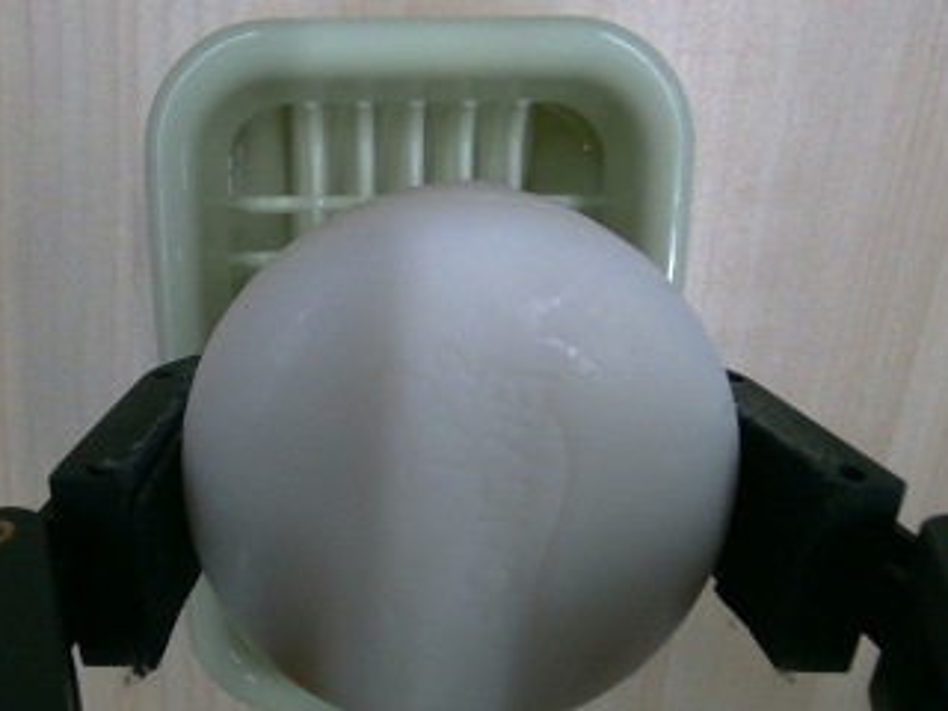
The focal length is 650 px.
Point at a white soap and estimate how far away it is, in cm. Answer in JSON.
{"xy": [463, 445], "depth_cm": 6.5}
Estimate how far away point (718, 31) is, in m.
0.121
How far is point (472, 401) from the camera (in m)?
0.064
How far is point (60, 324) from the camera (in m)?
0.135
